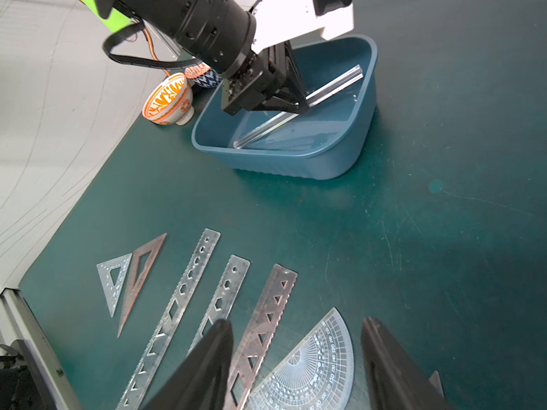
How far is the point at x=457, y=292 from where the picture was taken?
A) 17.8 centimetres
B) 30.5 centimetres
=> A) 17.8 centimetres
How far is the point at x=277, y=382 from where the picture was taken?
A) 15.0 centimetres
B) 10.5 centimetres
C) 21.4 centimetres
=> C) 21.4 centimetres
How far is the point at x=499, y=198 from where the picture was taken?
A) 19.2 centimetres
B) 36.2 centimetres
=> A) 19.2 centimetres
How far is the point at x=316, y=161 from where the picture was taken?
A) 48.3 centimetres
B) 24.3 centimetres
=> B) 24.3 centimetres
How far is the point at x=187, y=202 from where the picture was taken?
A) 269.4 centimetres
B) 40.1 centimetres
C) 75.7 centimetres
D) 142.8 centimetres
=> B) 40.1 centimetres
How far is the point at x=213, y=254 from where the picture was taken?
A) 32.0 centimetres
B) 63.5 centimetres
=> A) 32.0 centimetres
